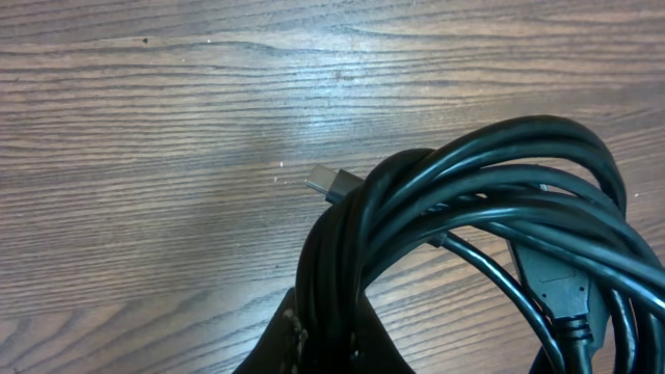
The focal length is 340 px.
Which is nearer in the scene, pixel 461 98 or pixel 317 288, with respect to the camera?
pixel 317 288

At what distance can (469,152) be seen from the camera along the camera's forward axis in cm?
9.5

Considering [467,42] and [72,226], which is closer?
[72,226]

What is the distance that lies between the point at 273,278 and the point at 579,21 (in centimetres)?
29.0

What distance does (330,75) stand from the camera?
22.2 cm

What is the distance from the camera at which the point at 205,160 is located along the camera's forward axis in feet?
0.711

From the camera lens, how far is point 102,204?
0.211 meters

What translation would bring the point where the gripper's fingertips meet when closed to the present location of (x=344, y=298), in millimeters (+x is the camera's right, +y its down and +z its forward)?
(4, -6, -12)

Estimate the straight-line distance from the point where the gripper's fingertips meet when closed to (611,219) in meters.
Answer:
0.087

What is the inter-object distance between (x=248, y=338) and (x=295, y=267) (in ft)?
0.201

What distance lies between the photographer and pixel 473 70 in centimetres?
23.7

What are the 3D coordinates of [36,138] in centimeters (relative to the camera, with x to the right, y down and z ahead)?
(-17.7, -2.9, 19.9)

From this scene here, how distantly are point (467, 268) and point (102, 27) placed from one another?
293 millimetres

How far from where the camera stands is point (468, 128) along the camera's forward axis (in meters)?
0.243

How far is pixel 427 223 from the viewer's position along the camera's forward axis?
95mm

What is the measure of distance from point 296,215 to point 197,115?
0.296ft

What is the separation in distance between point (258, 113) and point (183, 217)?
0.274 ft

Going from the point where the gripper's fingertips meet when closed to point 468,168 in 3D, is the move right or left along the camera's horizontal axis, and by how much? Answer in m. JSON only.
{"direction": "right", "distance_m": 0.039}

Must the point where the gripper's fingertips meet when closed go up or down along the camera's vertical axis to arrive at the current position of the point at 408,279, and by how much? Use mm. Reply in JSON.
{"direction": "down", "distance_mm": 35}

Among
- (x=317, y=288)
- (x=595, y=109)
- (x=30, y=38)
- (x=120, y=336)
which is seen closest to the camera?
(x=317, y=288)

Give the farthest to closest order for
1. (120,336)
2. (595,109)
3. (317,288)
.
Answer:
1. (595,109)
2. (120,336)
3. (317,288)

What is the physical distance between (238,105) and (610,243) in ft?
0.645

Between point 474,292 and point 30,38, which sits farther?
point 474,292

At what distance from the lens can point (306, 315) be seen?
3.20 inches

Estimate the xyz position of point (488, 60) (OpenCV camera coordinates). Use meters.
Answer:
(0.110, -0.090, 0.238)

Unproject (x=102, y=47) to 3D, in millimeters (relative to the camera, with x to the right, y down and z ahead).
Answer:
(-137, -83, 198)

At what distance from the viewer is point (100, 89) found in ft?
0.660
